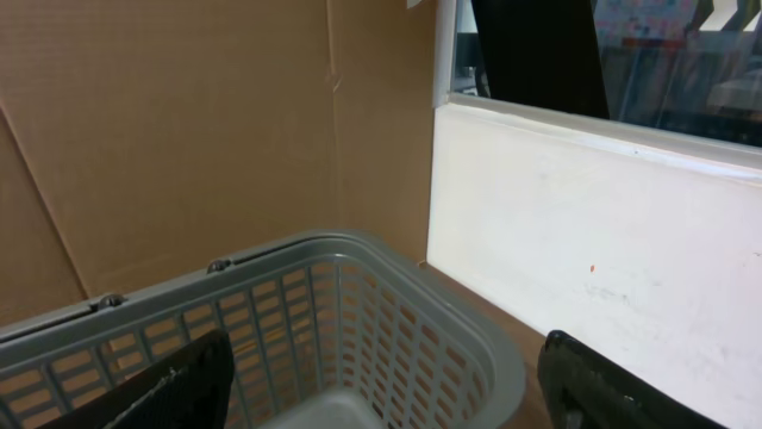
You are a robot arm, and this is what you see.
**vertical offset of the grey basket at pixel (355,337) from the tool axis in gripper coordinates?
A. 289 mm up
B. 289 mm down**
B

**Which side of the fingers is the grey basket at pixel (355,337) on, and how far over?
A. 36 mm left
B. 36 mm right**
A

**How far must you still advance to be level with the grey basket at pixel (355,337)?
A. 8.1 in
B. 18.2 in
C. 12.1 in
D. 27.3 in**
C

